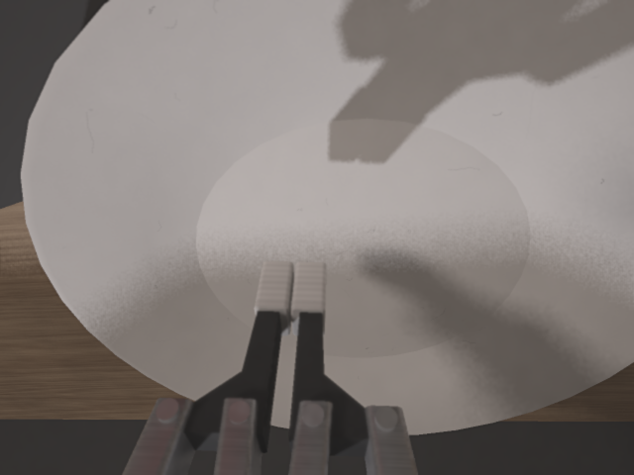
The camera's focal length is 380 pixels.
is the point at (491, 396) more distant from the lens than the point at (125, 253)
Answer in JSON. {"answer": true}
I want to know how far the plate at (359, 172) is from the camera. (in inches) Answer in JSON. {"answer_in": 5.0}
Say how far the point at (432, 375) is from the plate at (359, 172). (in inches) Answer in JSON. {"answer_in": 5.0}
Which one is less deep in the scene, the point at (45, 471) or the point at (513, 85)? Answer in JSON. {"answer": "point at (513, 85)"}
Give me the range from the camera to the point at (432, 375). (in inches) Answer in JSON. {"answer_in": 7.9}
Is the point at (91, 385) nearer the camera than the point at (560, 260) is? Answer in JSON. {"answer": false}
